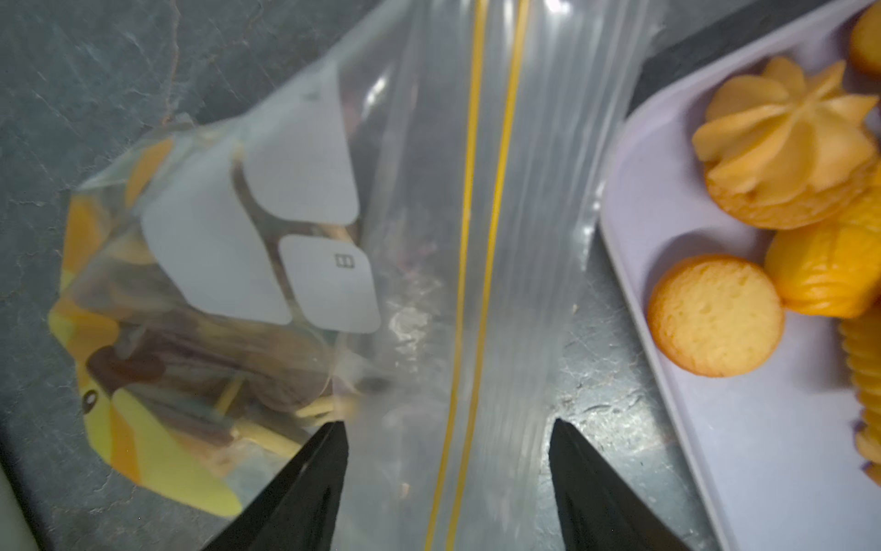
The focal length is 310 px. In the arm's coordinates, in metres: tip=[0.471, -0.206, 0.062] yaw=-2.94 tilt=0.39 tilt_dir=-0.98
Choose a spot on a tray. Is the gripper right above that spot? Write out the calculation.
Tray: at (766, 425)
Spot straight below the gripper: (460, 373)
Gap right in the picture: about 0.120 m
Gap up in the picture: about -0.010 m
Picture right, in the arm's axes = (cos(yaw), sin(yaw)) = (cos(-2.94), sin(-2.94)) = (-0.980, -0.200)
Picture up, in the arm's axes = (-sin(yaw), cos(yaw)) = (0.200, -0.980)
Move = gap right * picture right + gap up * picture up = 0.120 * (-0.980, -0.200) + (-0.010) * (0.200, -0.980) = (-0.120, -0.014) m
Goal = tip + move = (0.471, -0.206) + (-0.120, -0.014) = (0.351, -0.220) m
Length of the move = sqrt((-0.120)^2 + (-0.014)^2) = 0.121 m
Lined up (within 0.02 m)? 0.121 >= 0.02, so no
